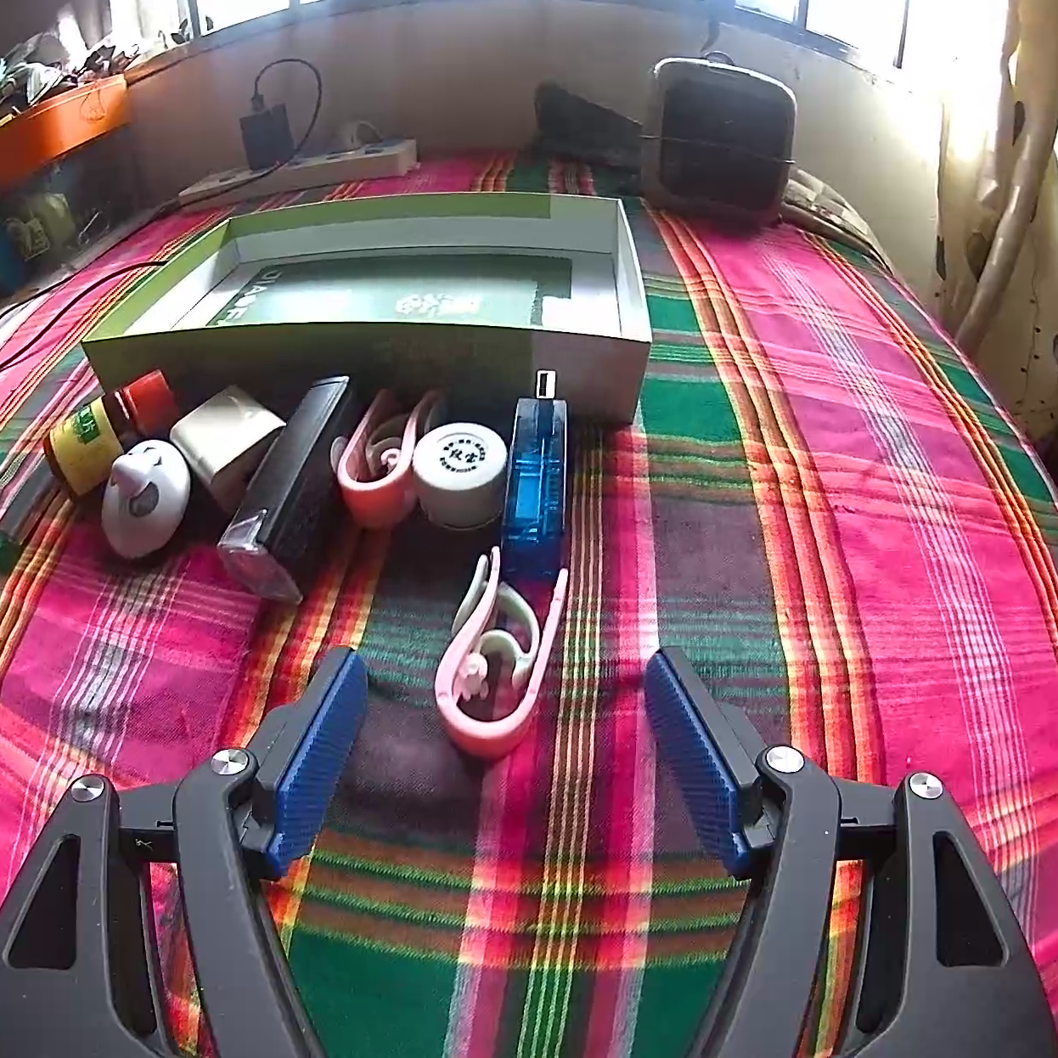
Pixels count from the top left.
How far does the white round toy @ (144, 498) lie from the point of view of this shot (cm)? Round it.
It's 14 cm away.

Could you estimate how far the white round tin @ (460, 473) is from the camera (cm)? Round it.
Depth: 14 cm.

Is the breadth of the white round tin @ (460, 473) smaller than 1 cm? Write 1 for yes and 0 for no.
0

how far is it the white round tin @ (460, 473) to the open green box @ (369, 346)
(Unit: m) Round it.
My estimate is 0.06 m.

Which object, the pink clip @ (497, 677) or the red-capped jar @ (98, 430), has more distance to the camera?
My answer is the red-capped jar.

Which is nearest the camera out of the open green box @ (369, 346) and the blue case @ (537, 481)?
That would be the blue case.

